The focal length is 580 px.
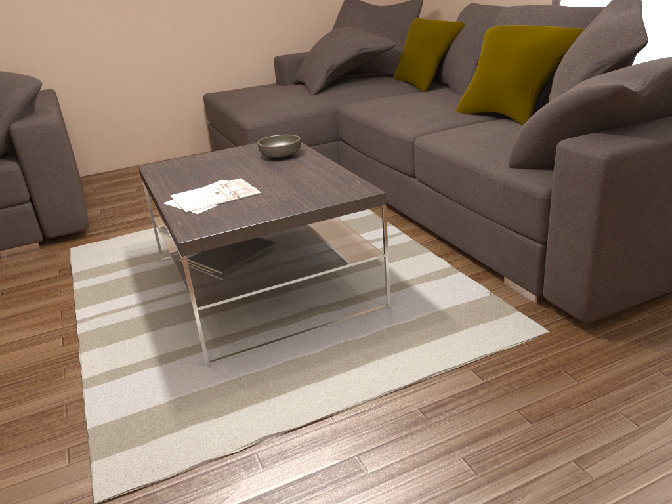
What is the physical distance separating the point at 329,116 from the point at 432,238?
4.15 feet

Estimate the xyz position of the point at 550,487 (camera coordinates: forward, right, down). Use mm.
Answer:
(1707, 628, 690)

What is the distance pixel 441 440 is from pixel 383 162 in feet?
6.53

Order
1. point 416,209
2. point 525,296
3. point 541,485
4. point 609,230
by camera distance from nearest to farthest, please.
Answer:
point 541,485 < point 609,230 < point 525,296 < point 416,209

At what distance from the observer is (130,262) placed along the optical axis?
3.28 metres

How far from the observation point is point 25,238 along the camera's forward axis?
349 cm

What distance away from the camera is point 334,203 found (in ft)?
7.69

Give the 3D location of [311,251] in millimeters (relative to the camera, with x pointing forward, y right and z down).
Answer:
(2627, -111, -4)

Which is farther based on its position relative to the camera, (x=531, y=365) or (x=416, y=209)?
(x=416, y=209)

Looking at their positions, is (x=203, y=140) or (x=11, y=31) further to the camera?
(x=203, y=140)

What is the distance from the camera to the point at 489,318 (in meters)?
2.50

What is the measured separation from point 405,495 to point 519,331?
96cm

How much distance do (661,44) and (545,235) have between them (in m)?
1.74

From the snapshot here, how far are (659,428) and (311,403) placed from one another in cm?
115

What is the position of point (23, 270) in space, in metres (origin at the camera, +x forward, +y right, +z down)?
(3.32, -1.78, 0.11)

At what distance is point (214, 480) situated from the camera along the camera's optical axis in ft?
6.01

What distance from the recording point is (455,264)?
117 inches

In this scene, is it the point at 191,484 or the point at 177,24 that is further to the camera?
the point at 177,24

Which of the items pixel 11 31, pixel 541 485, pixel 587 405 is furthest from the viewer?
pixel 11 31

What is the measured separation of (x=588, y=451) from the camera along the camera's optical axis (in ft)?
5.96

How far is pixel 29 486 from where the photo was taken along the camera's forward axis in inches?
73.6

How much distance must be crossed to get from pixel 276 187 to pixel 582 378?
145 cm

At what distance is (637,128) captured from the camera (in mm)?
2249
